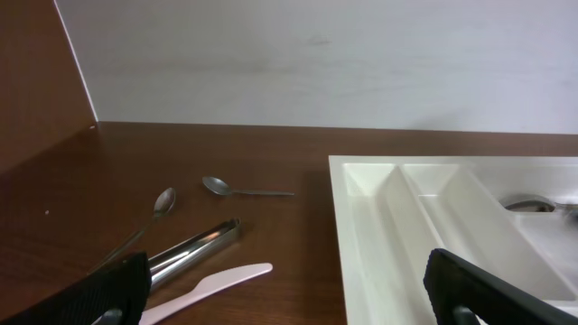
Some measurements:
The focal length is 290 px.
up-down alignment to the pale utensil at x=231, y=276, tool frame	16.1 centimetres down
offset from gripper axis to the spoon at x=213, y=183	11.0 centimetres to the left, then 14.0 centimetres down
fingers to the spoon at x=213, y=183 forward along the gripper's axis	29.4 centimetres
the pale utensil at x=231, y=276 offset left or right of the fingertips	5.8 centimetres to the left
